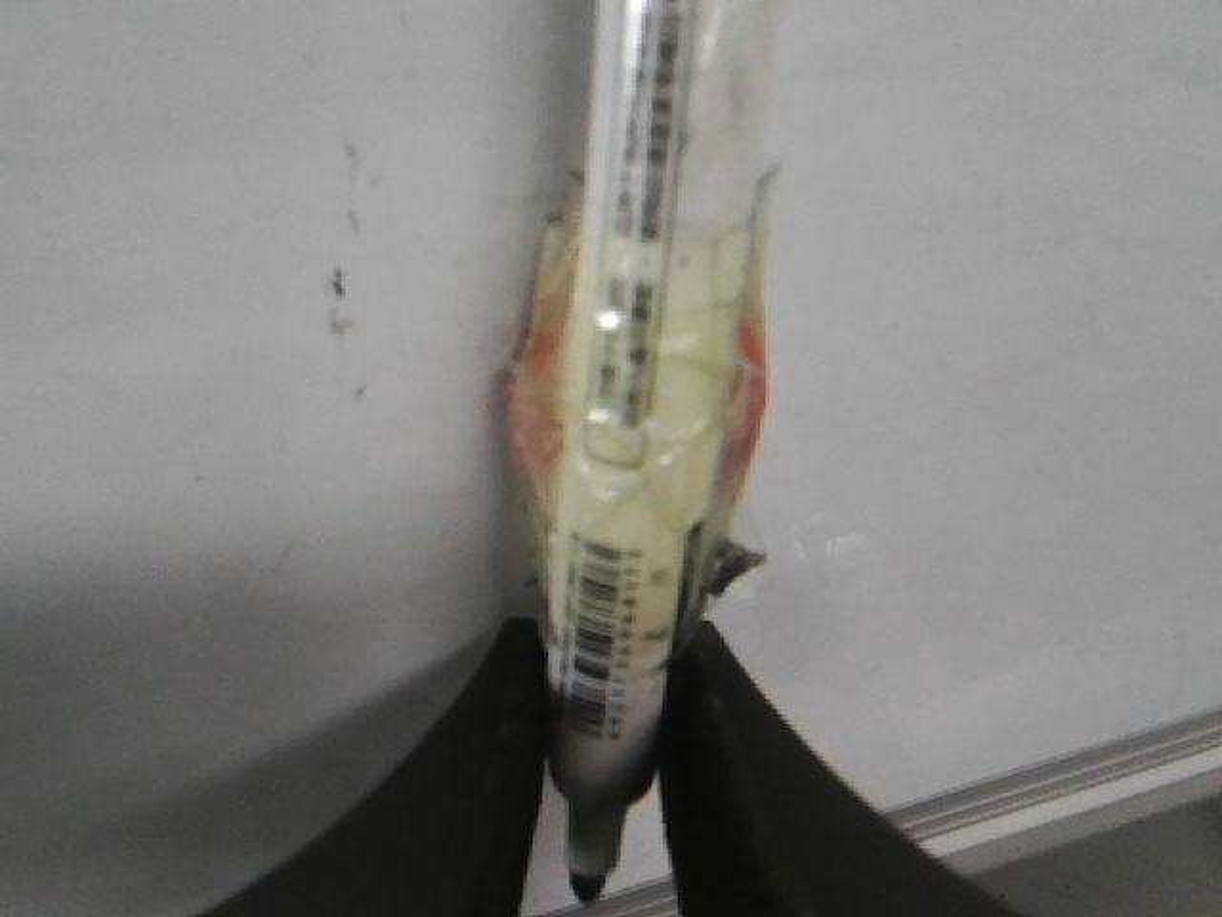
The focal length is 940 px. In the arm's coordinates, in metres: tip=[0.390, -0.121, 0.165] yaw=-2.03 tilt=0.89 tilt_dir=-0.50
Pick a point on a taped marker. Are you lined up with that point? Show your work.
Taped marker: pixel (621, 497)
Going straight down, the gripper lands at: (608, 688)
Offset right in the image ≈ -0.002 m
Offset up in the image ≈ 0.007 m
Image right, in the arm's axes = (cos(yaw), sin(yaw)) = (cos(-2.03), sin(-2.03)) = (-0.443, -0.896)
Image up, in the arm's axes = (-sin(yaw), cos(yaw)) = (0.896, -0.443)
Move = offset right × image right + offset up × image up = -0.002 × (-0.443, -0.896) + 0.007 × (0.896, -0.443) = (0.007, -0.001) m
Target = tip + move = (0.390, -0.121) + (0.007, -0.001) = (0.397, -0.122) m
Length of the move = √(0.007² + (-0.001)²) = 0.007 m
Lined up (within 0.02 m)? 0.007 < 0.02, so yes
